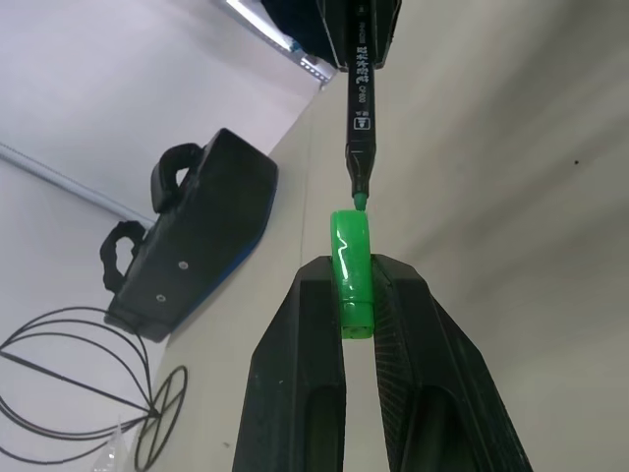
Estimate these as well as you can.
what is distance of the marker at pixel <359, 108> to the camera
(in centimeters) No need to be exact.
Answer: Close to 13 cm.
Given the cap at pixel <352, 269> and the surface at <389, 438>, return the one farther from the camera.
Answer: The farther one is the cap at pixel <352, 269>.
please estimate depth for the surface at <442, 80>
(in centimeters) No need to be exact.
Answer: Somewhere near 31 cm.
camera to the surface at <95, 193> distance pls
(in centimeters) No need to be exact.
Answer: The depth is 92 cm.
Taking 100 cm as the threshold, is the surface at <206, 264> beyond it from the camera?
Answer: no
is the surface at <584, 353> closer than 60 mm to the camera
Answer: no
